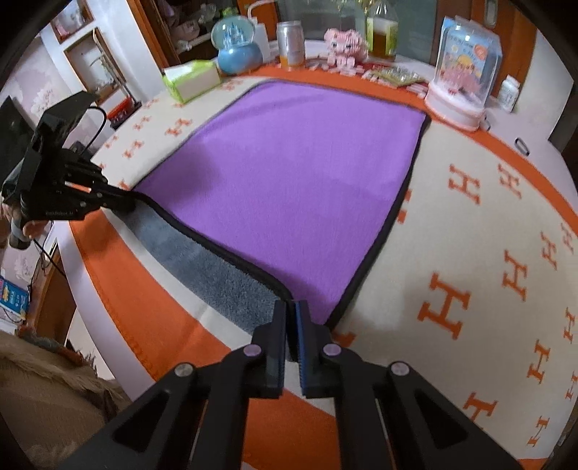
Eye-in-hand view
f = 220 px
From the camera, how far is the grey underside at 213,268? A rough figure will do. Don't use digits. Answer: seventeen centimetres
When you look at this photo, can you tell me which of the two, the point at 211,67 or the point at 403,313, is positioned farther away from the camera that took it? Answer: the point at 211,67
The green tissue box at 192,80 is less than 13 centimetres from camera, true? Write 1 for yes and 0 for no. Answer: 0
